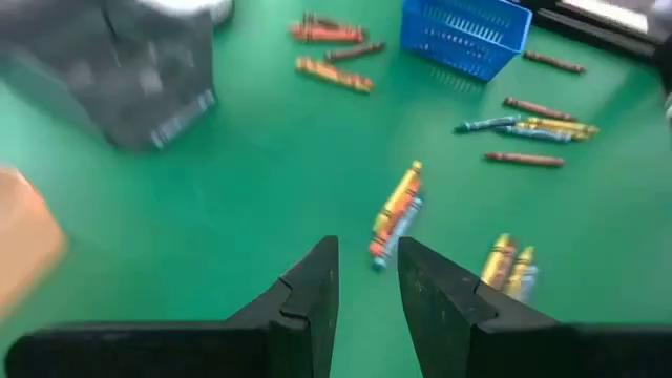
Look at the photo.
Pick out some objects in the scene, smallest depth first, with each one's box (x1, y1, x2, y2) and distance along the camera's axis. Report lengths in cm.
1. orange object: [0, 169, 65, 317], 22.2 cm
2. yellow crayon: [504, 247, 534, 300], 28.1 cm
3. orange object: [370, 180, 420, 256], 28.2 cm
4. blue crayon: [519, 266, 539, 303], 28.6 cm
5. yellow crayon: [481, 234, 516, 290], 28.7 cm
6. blue crayon: [374, 196, 422, 270], 29.7 cm
7. yellow crayon: [373, 161, 422, 233], 29.7 cm
8. brown crayon: [485, 152, 565, 168], 36.3 cm
9. blue crayon: [496, 126, 572, 143], 38.9 cm
10. blue crayon: [454, 116, 521, 133], 39.3 cm
11. blue plastic basket: [401, 0, 531, 81], 39.3 cm
12. orange object: [295, 57, 373, 92], 39.6 cm
13. yellow crayon: [516, 122, 589, 141], 40.0 cm
14. yellow crayon: [527, 118, 600, 138], 40.2 cm
15. brown crayon: [504, 97, 578, 121], 41.6 cm
16. brown crayon: [326, 42, 385, 62], 42.8 cm
17. orange object: [290, 24, 364, 43], 43.3 cm
18. brown crayon: [303, 10, 341, 29], 45.5 cm
19. brown crayon: [523, 51, 586, 74], 48.1 cm

